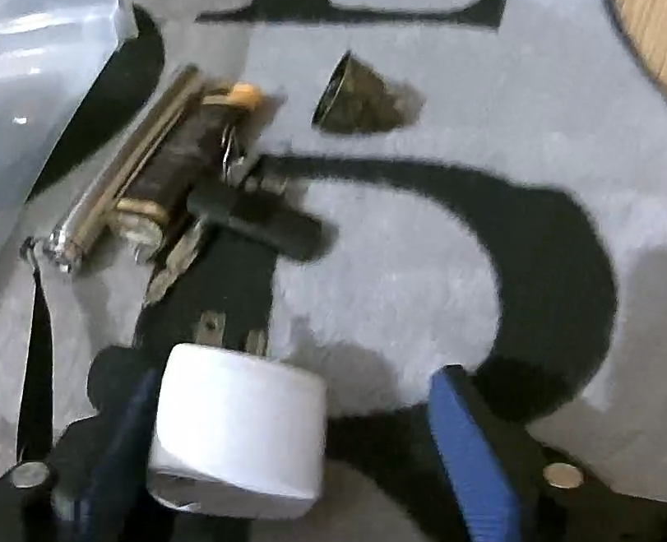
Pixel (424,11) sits 25.0 cm from the camera.
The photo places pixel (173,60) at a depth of 22.5 cm.
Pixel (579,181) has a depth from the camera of 17.8 cm.
